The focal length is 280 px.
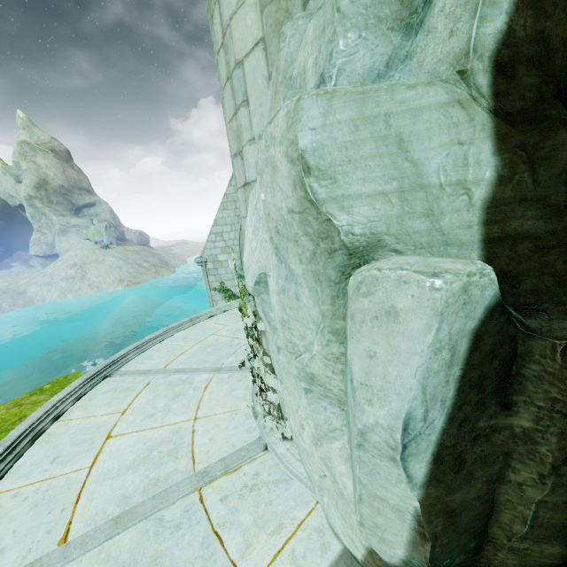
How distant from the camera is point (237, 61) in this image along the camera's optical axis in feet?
9.52

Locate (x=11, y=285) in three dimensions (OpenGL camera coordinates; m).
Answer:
(-41.78, -0.34, -43.62)

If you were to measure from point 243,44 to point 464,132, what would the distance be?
8.33ft

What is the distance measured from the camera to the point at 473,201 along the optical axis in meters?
1.29

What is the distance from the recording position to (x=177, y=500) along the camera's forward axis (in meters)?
3.45

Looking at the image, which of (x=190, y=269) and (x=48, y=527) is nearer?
(x=48, y=527)

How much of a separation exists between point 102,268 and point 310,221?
177 ft

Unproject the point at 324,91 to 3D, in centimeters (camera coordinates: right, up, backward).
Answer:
(20, 93, -137)

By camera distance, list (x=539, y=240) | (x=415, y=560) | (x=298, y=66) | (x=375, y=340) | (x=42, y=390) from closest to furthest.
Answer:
(x=375, y=340) < (x=539, y=240) < (x=415, y=560) < (x=298, y=66) < (x=42, y=390)

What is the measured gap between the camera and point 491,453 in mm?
1269

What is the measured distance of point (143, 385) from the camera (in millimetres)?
6129

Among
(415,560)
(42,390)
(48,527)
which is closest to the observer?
(415,560)

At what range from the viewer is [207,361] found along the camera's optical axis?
6.82 m

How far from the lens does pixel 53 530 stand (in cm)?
329

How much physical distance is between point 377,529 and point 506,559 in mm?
654

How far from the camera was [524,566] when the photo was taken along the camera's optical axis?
56.9 inches

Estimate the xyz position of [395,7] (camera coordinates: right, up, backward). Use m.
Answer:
(0.56, 1.39, -1.43)

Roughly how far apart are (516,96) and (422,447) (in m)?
1.57

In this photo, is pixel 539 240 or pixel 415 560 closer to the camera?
pixel 539 240

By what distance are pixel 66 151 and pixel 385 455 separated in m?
77.9

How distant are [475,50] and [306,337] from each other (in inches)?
67.5

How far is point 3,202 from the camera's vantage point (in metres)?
56.8

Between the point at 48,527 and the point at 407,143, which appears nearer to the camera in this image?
the point at 407,143
